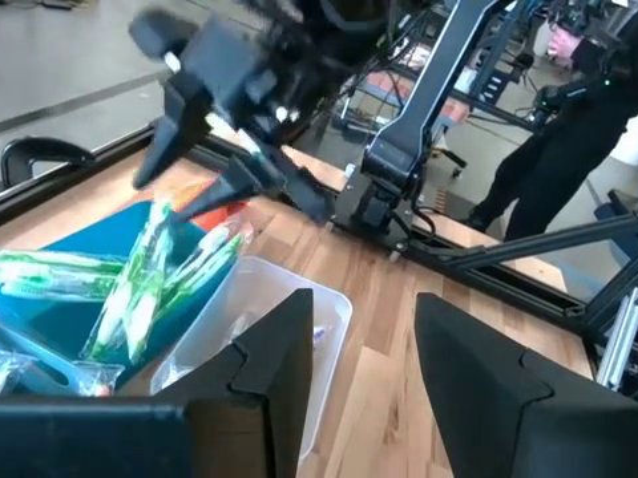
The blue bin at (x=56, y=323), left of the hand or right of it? left
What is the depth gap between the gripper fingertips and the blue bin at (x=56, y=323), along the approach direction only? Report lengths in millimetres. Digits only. 197
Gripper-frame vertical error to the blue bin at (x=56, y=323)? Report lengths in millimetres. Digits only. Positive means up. -119
